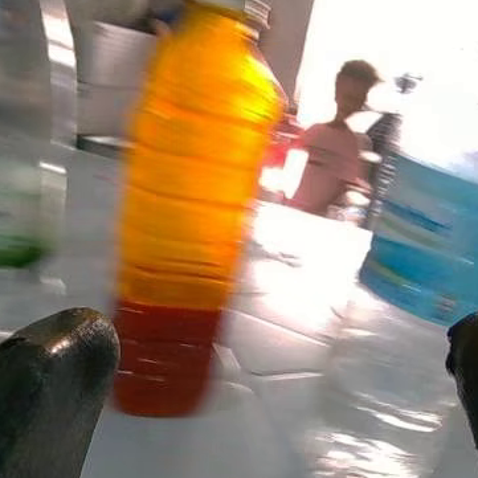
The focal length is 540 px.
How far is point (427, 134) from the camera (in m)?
0.19
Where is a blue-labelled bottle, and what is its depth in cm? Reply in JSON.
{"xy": [452, 252], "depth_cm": 18.6}
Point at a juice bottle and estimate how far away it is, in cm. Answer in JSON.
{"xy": [182, 212], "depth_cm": 21.8}
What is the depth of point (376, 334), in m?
0.22
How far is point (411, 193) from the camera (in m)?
0.19
